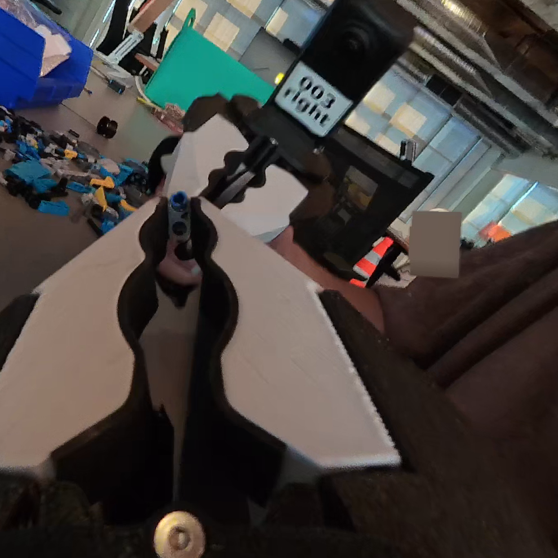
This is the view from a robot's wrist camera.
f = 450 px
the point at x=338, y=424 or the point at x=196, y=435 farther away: the point at x=196, y=435
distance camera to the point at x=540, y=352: 363 mm
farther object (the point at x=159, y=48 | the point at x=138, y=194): the point at x=159, y=48
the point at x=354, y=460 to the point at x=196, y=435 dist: 211 mm
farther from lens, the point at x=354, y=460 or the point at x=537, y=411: the point at x=537, y=411
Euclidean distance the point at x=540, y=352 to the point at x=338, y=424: 333 mm
